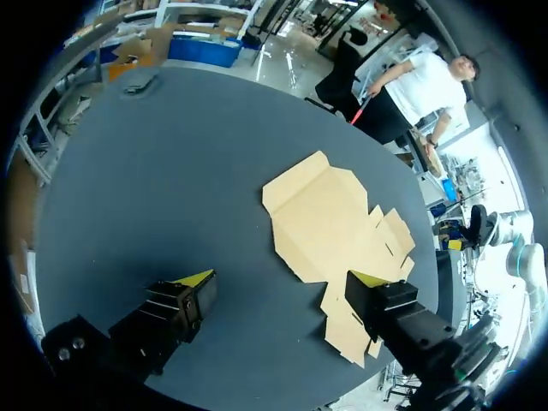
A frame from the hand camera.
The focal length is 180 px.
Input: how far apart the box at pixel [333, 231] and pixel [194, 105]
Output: approx. 34.8 cm
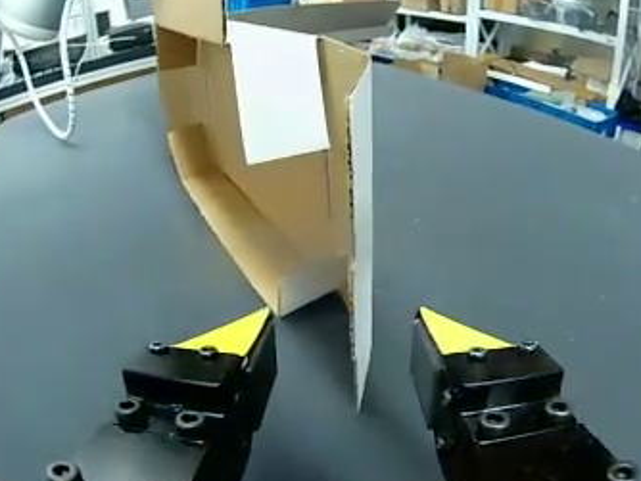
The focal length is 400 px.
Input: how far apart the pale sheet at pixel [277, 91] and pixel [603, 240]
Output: approx. 24.5 cm
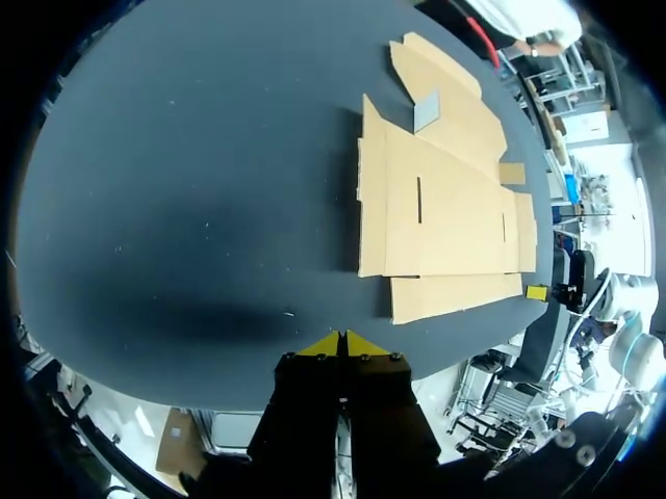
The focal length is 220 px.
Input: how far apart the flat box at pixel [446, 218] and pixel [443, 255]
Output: approx. 3.8 cm
